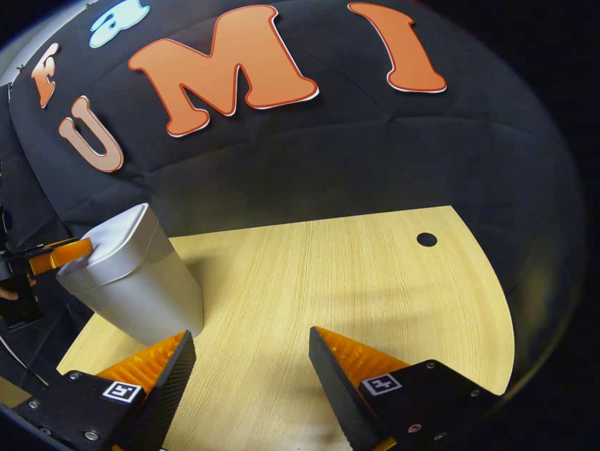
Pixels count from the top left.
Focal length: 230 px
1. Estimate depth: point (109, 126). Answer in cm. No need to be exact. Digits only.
42
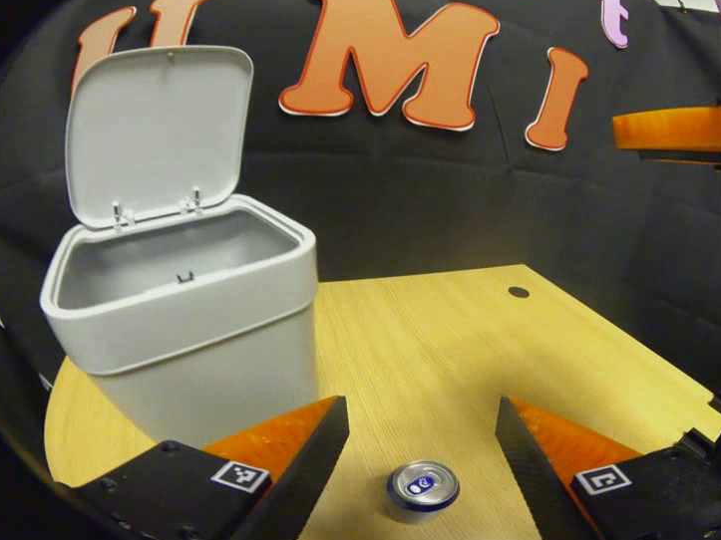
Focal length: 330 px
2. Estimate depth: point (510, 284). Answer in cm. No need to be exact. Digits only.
82
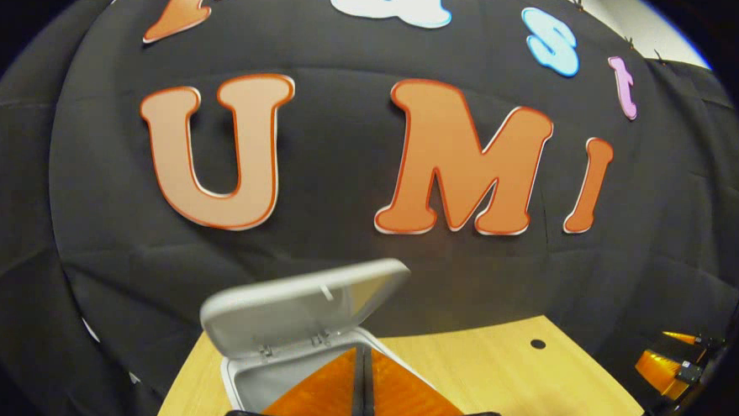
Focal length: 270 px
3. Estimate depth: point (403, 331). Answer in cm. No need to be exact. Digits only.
69
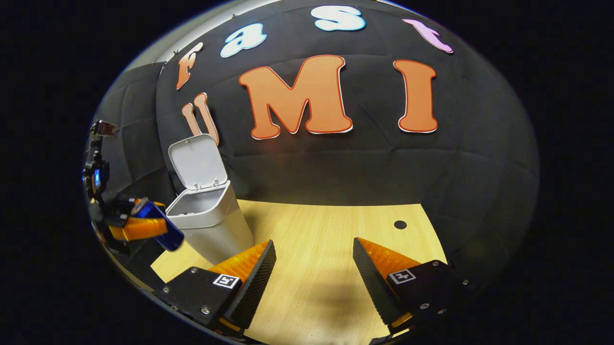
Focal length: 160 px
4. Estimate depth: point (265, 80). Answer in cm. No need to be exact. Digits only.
45
